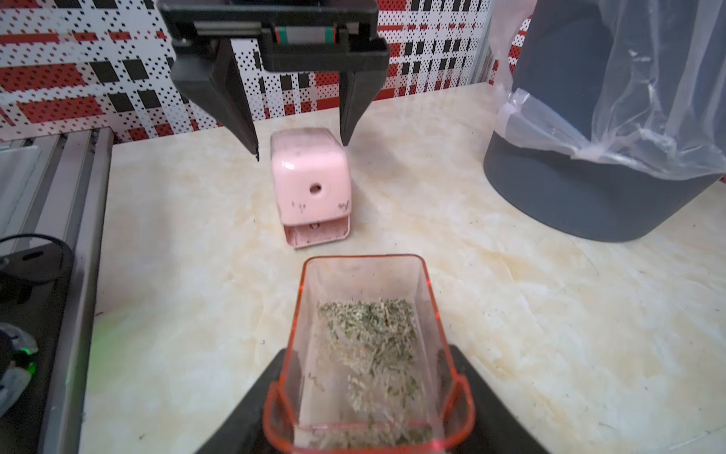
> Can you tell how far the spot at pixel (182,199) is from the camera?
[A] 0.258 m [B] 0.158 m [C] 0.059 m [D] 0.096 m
[A] 0.258 m
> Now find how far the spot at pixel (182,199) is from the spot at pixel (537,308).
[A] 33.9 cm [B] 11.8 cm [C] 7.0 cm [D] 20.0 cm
[A] 33.9 cm
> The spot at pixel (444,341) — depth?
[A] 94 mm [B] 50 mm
[A] 94 mm
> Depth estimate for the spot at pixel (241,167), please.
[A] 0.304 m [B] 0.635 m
[A] 0.304 m
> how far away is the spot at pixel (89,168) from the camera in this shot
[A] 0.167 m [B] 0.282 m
[B] 0.282 m
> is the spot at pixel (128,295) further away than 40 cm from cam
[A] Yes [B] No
[B] No
